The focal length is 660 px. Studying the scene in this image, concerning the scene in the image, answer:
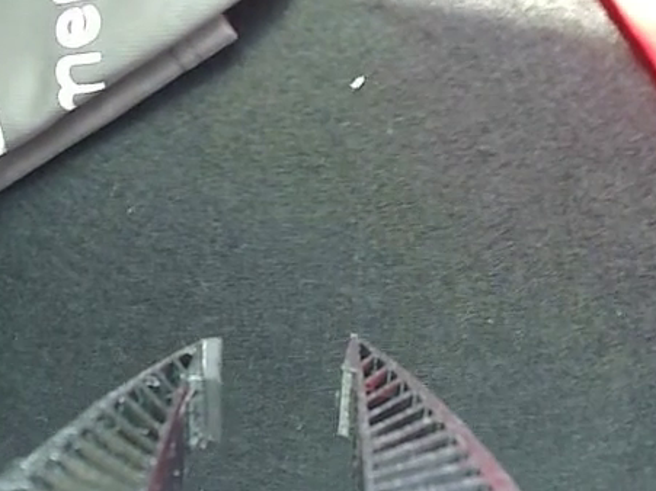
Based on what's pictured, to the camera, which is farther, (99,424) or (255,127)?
(255,127)

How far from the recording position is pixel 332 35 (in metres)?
0.206

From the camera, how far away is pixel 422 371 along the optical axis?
0.218 meters

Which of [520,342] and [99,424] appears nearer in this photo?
[99,424]

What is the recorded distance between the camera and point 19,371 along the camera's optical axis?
223 mm

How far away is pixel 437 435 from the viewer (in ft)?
0.341

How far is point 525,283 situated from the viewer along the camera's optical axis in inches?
8.35

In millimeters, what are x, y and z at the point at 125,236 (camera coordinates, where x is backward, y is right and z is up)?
(-215, -67, 3)

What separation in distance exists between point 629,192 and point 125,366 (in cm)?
17.0

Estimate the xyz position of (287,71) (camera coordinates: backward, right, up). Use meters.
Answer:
(-0.207, -0.013, 0.054)

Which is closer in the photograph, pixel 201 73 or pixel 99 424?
pixel 99 424

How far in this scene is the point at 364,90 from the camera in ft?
0.680

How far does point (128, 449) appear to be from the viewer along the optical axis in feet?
0.315

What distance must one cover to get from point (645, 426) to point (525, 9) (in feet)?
0.436

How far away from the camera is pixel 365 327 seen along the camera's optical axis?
216 mm

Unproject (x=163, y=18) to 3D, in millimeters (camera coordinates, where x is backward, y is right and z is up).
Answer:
(-188, -47, 65)

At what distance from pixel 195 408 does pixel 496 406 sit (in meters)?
0.127

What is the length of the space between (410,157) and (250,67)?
0.057 metres

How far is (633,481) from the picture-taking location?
21.7 centimetres

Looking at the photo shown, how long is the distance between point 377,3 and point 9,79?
11.2cm
